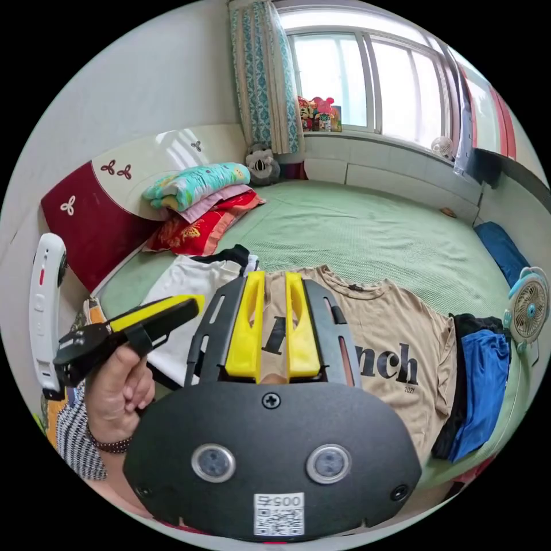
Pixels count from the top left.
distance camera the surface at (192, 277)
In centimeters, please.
Depth: 41.4 cm.
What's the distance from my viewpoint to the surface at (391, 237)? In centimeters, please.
Close to 61.8 cm.
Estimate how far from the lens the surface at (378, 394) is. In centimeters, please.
Estimated at 24.3 cm.
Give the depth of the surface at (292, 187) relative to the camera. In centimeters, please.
About 116.1 cm from the camera.
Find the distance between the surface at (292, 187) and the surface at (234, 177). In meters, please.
My estimate is 0.567 m.
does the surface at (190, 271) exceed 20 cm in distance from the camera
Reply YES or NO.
YES
